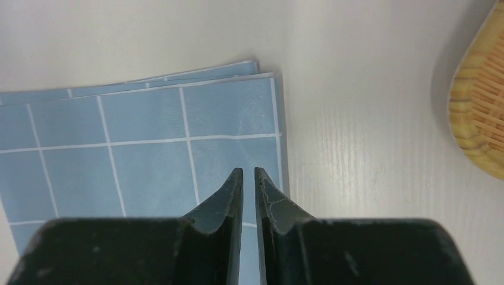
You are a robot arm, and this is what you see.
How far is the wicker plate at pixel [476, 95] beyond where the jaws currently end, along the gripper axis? For the fingertips to be even with the wicker plate at pixel [476, 95], the arm must advance 5.1 centimeters.
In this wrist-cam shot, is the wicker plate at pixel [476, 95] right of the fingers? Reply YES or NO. YES.
